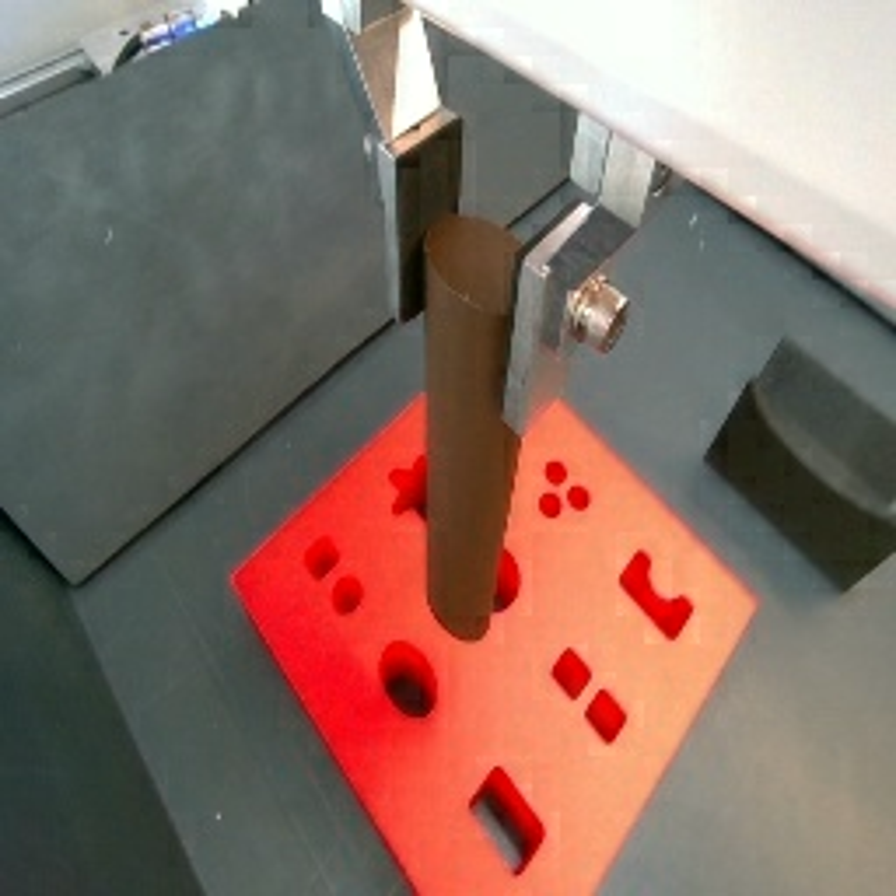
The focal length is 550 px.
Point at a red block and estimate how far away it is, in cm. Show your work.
Location: (523, 757)
Endpoints: (354, 785), (659, 502)
Size in the image = sqrt((659 - 354)**2 + (785 - 502)**2) = 416 px
Physical size ~ 23.1 cm
Distance = focal length * physical size / size in the image = 550 * 23.1 / 416 = 30.5 cm
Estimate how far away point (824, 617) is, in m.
0.387
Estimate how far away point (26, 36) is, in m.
0.646
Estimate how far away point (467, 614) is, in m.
0.242
